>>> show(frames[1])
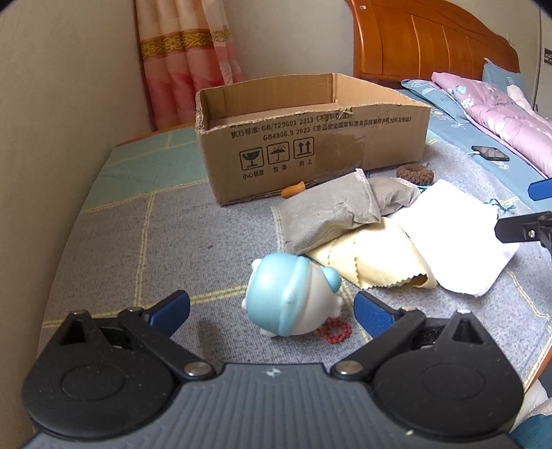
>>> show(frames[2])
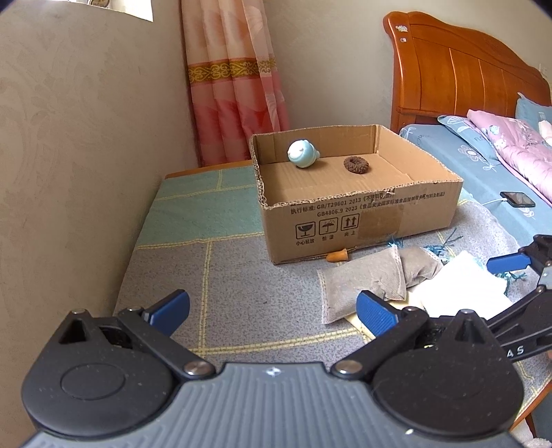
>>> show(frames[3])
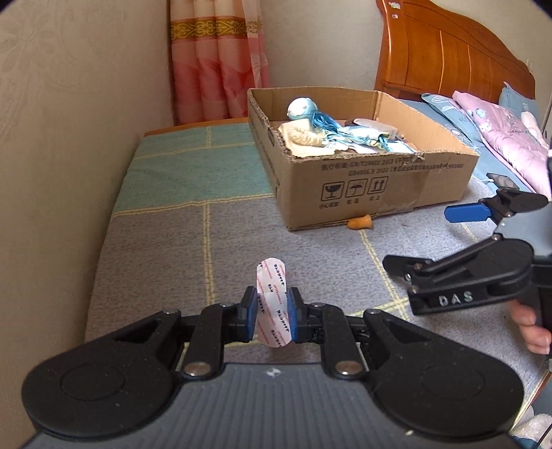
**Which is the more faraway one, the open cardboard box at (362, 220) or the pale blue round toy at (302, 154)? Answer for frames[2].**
The pale blue round toy.

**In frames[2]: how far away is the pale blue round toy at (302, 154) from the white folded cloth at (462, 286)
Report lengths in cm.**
30.6cm.

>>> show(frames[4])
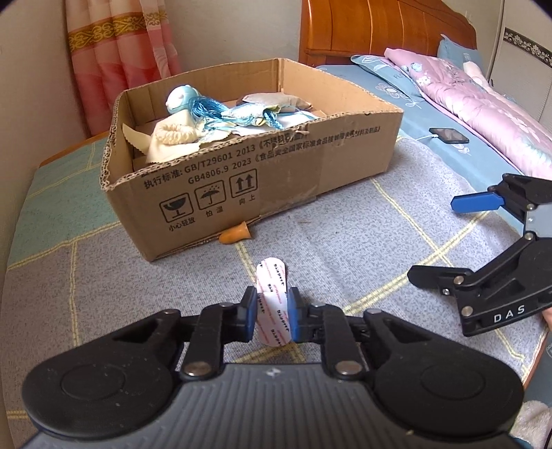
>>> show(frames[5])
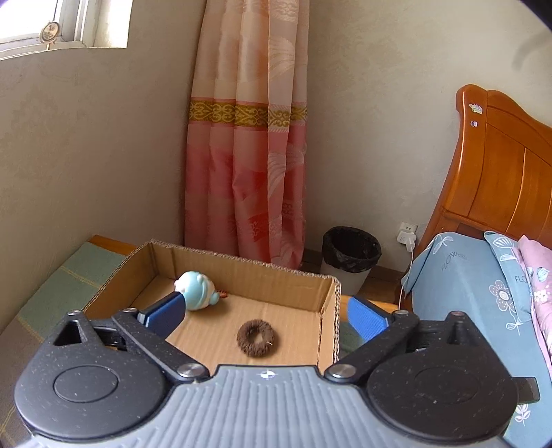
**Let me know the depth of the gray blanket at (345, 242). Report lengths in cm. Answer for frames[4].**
20.1cm.

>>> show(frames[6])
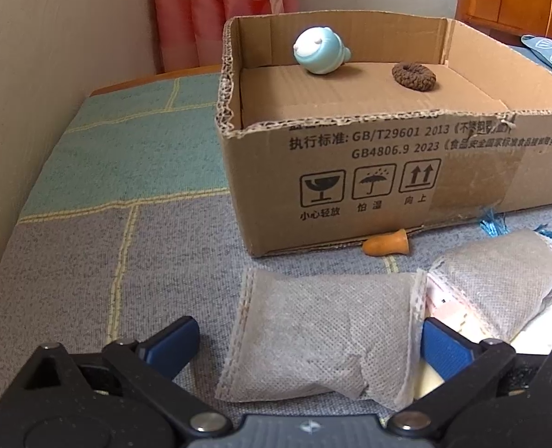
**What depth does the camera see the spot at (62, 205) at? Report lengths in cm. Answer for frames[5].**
33.2cm.

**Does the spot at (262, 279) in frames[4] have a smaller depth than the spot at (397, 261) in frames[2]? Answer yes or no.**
Yes.

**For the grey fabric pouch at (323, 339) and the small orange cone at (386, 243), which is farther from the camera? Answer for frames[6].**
The small orange cone.

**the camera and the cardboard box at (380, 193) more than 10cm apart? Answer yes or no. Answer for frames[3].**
Yes.

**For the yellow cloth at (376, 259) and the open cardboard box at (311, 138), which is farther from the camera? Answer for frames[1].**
The open cardboard box.

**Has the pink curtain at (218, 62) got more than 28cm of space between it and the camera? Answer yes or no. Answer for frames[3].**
Yes.

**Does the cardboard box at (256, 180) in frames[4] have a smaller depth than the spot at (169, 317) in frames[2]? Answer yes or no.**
No.

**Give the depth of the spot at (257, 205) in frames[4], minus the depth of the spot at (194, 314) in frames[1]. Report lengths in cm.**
3.5cm.

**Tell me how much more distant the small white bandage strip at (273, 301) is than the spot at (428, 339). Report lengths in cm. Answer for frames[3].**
8.7cm.

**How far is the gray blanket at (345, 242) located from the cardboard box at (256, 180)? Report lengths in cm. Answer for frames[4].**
8.6cm.

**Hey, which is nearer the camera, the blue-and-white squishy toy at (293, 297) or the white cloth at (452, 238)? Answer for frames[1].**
The blue-and-white squishy toy.

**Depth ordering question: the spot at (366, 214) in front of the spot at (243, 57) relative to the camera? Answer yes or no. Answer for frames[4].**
Yes.

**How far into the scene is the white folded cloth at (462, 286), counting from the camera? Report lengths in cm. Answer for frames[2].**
20.6cm.

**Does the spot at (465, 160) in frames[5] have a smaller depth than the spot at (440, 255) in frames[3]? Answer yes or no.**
No.

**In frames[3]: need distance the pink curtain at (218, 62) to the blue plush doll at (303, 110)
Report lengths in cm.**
49.7cm.

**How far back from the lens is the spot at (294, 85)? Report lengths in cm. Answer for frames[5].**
65.2cm.

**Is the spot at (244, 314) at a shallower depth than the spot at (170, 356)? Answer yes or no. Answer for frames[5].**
No.

